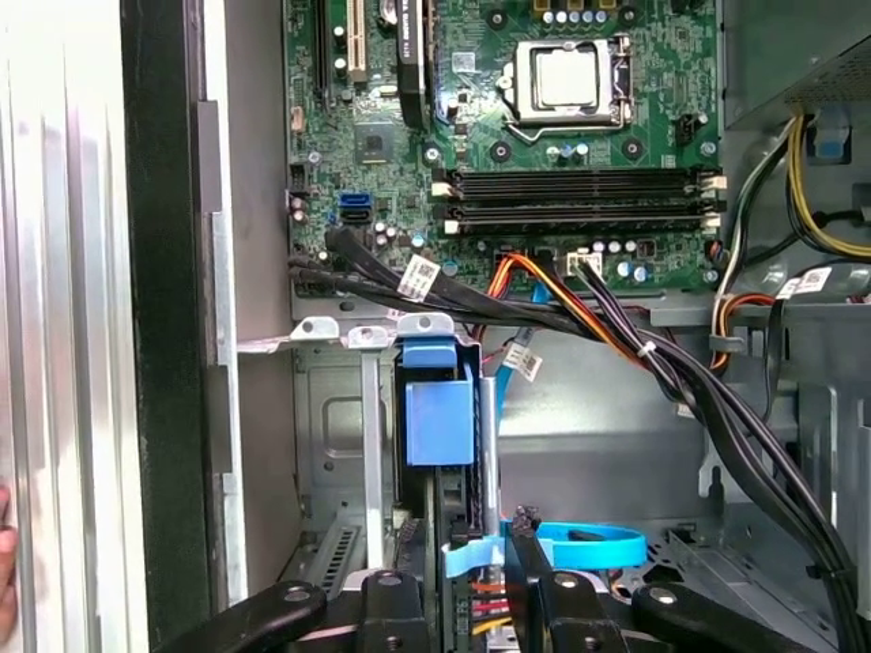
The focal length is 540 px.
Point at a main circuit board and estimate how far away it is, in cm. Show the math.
Location: (506, 64)
Opposite edges: (287, 145), (717, 145)
Size in the image = 717 - 287 = 430 px
Physical size ≈ 24.5 cm
Depth = focal length × physical size / size in the image = 540 × 24.5 / 430 = 30.8 cm
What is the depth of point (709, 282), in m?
0.31
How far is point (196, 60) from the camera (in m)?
0.15
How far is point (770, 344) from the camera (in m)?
0.24
